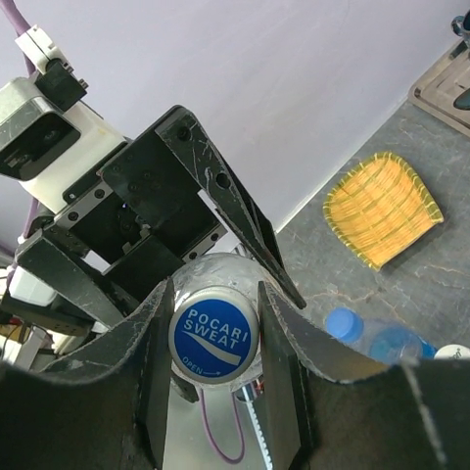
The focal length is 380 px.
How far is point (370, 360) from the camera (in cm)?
7.4
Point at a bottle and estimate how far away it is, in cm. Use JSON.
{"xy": [215, 325], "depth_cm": 12.1}
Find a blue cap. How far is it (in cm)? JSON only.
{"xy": [344, 323], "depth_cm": 37.8}
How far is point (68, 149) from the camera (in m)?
0.209
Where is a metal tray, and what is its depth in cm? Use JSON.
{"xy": [456, 70], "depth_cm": 69.4}
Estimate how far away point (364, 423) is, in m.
0.049
